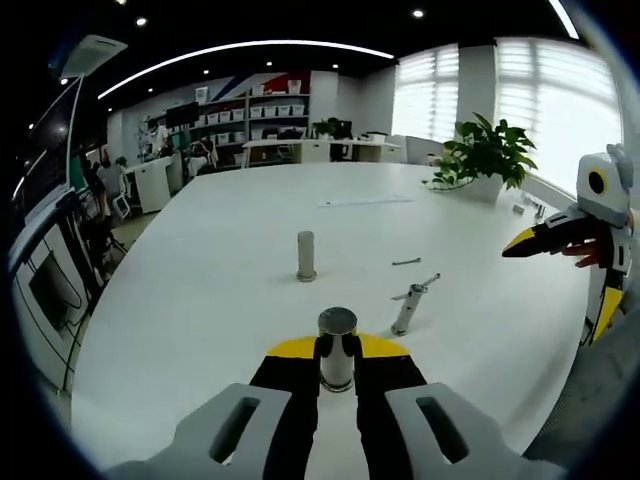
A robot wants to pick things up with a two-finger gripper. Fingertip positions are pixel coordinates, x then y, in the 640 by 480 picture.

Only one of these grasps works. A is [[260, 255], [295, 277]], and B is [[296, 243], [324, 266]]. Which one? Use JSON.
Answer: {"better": "B", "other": "misses"}

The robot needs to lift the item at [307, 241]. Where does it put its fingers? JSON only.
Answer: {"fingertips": [[285, 250], [328, 261]]}

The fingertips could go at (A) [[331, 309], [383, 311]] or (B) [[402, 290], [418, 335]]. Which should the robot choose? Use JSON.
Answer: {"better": "B", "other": "misses"}

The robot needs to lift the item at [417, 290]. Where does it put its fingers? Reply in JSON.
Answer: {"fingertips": [[398, 290], [421, 334]]}

